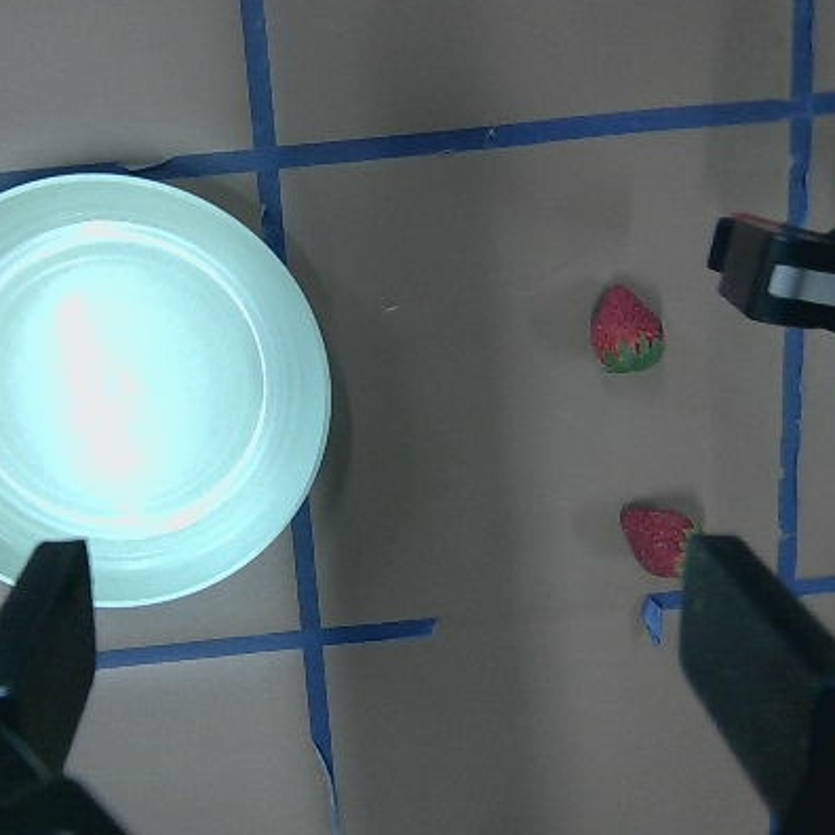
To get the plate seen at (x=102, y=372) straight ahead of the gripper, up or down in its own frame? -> down
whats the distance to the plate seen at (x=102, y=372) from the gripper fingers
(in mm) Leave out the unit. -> 312
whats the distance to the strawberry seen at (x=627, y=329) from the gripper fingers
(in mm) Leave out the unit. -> 308
